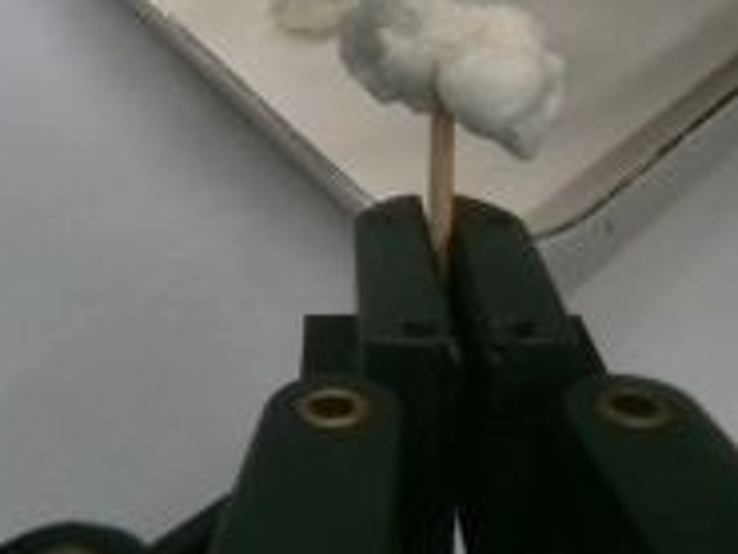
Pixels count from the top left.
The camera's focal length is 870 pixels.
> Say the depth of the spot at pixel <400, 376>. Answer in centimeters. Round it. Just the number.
8
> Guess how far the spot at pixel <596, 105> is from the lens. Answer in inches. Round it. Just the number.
8
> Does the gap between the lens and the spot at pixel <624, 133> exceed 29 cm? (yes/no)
no
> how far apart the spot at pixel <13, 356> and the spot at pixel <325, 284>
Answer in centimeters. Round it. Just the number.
6
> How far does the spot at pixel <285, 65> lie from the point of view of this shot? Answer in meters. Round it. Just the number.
0.19
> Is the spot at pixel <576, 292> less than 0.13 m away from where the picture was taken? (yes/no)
no
